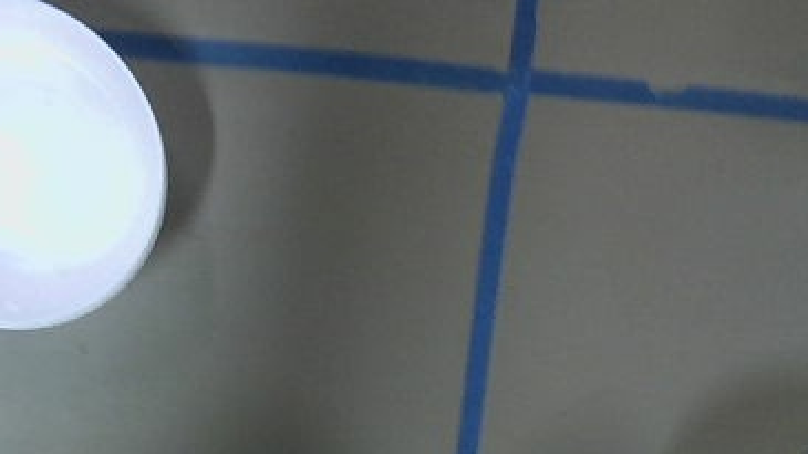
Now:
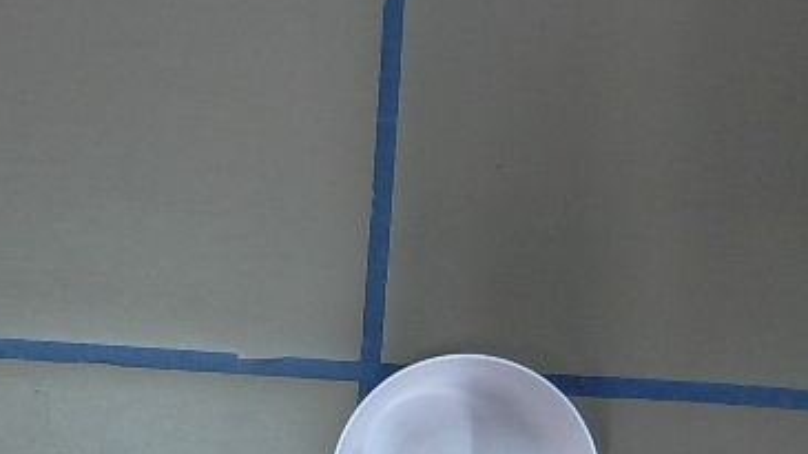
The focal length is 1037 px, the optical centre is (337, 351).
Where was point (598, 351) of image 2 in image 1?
[197, 4]
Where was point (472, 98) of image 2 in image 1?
out of view
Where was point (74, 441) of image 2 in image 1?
out of view
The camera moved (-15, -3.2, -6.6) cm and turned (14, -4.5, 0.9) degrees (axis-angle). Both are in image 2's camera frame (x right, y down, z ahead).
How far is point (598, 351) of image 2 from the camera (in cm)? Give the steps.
Match in image 1: (197, 4)
Lens distortion: small
Without the rotation = (197, 4) rotated by (-14, 4.5, -0.9) degrees = (281, 272)
Shift in x = 281 - 598 = -317 px
Pixels from centre = 281 - 337 = -56 px
Depth = (focal length * move right - pixels from centre * move ahead) / shift = (1037 * (-15) - (-56) * (-6.6)) / (-317) = (-15555 - 369.6) / (-317) = -15924.6 / (-317) = 50.2 cm
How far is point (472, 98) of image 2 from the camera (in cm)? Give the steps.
Match in image 1: out of view, so can't triangulate
Depth ≈ 49.4 cm
